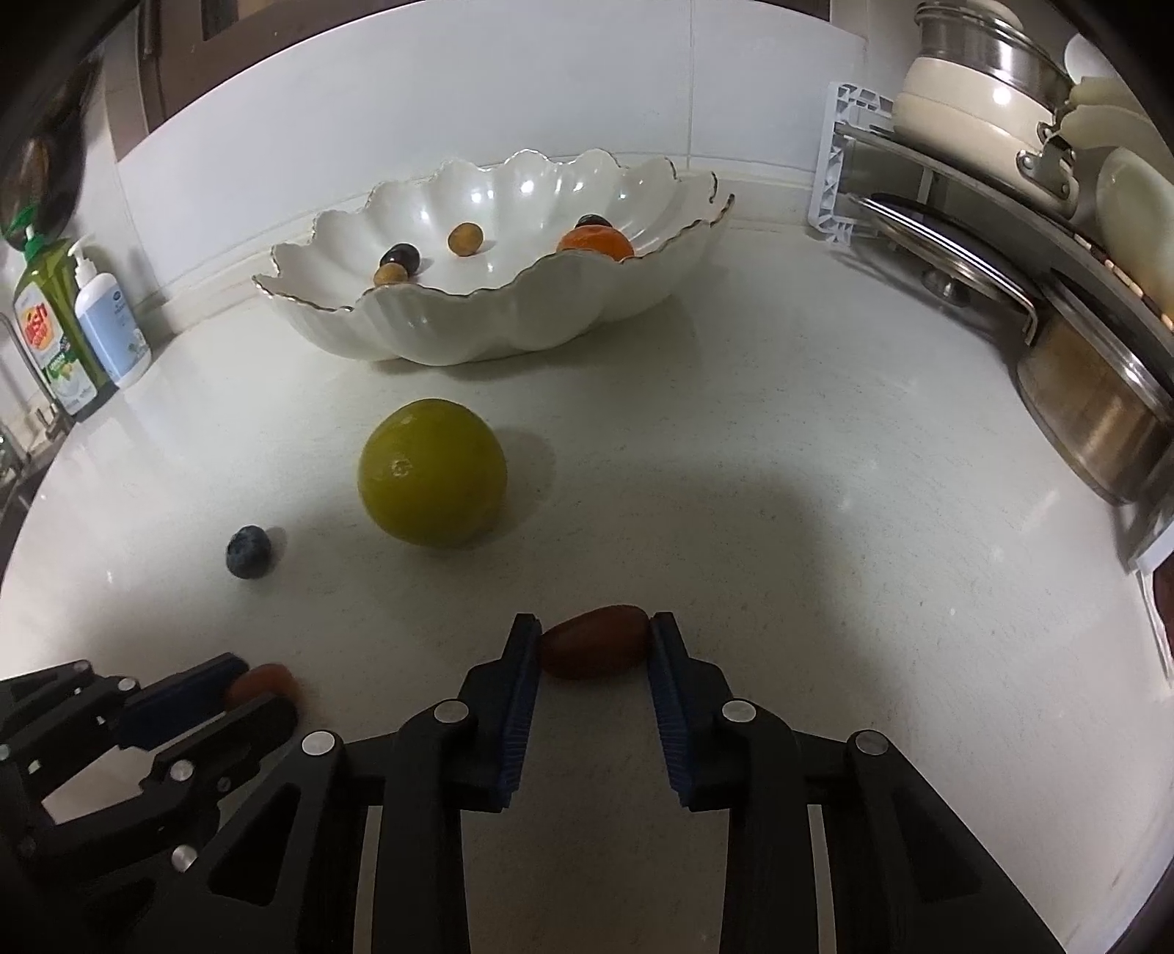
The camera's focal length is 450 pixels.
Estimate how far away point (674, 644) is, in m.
0.105
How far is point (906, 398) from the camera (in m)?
0.200
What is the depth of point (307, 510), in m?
0.165
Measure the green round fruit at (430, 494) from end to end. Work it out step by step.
Physical size ≈ 4.6 cm
Edges: (425, 547), (440, 399)
Size in pixels = √((440 - 425)² + (547 - 399)²) = 149 px
